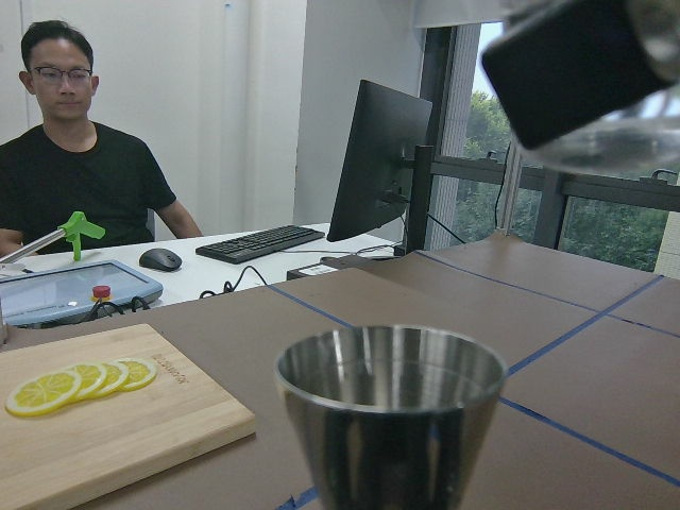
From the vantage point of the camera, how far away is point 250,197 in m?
2.689

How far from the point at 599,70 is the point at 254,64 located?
2.632 m

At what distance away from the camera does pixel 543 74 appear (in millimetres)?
89

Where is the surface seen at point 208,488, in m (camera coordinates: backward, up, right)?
(-0.368, -0.172, -0.098)

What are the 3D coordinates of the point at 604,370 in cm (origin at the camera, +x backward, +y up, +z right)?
(-61.8, -14.1, 33.0)

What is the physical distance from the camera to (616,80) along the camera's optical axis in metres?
0.083

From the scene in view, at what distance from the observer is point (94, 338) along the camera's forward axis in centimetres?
54.6

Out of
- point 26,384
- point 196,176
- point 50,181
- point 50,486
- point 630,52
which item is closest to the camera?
point 630,52

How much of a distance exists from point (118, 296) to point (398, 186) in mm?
702

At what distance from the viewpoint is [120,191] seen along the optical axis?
156.4 centimetres

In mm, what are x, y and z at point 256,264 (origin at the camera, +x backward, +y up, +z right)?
(-1281, -16, -218)

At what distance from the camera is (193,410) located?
43.2 centimetres

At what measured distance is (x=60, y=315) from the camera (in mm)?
818

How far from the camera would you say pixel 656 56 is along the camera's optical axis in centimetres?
7.7

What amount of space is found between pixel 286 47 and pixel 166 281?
1.654m

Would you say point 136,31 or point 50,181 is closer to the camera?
point 50,181

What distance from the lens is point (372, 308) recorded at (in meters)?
0.757

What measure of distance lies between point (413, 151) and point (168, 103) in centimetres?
179.9

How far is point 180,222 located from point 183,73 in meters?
1.268

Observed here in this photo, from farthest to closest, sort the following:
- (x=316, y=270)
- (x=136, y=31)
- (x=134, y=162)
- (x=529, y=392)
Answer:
1. (x=136, y=31)
2. (x=134, y=162)
3. (x=316, y=270)
4. (x=529, y=392)

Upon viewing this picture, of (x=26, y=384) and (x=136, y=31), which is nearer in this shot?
(x=26, y=384)

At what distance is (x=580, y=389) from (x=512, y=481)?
0.212 meters

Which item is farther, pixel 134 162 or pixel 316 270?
pixel 134 162
